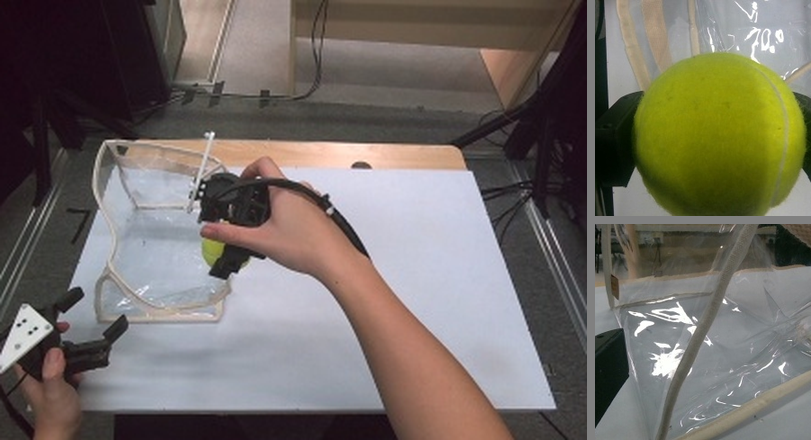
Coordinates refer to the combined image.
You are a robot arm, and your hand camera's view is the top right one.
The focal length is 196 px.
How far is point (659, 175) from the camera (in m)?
0.07
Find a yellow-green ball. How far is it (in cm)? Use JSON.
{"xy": [719, 135], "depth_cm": 6.2}
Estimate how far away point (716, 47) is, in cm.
29.6
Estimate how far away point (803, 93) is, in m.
0.28
